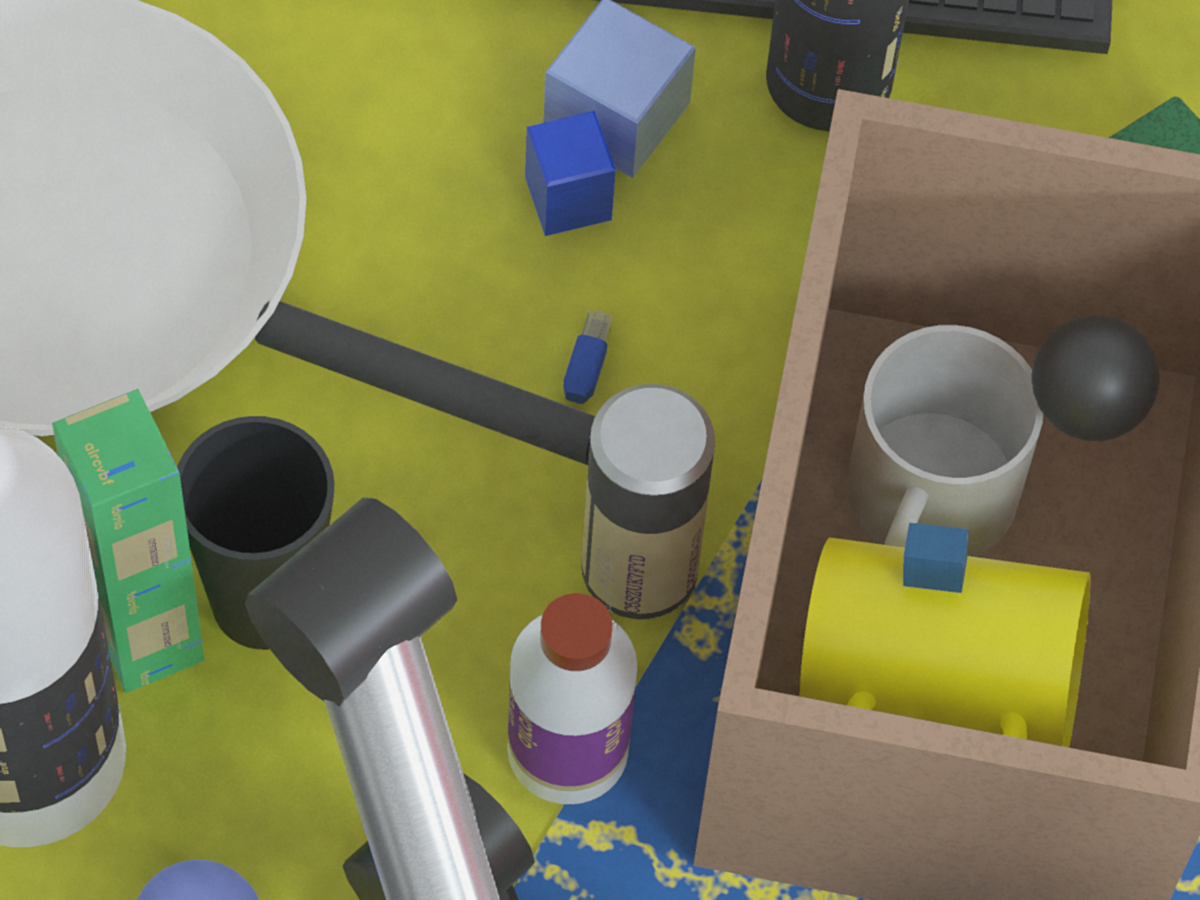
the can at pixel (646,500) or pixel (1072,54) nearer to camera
The can at pixel (646,500)

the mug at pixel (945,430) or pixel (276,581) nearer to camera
Pixel (276,581)

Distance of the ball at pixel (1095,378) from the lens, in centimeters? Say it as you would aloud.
One hundred sixty-six centimetres

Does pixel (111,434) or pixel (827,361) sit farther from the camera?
Pixel (827,361)

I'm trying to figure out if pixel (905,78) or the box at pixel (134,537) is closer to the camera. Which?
The box at pixel (134,537)

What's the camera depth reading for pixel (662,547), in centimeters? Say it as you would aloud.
One hundred sixty-seven centimetres

